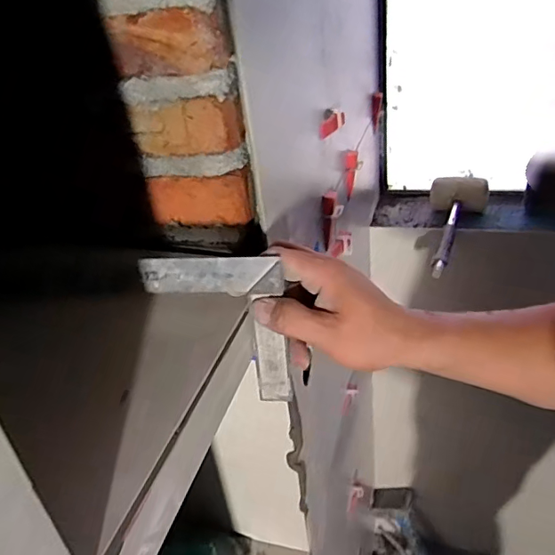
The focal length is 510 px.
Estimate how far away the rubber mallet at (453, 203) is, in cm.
94.7
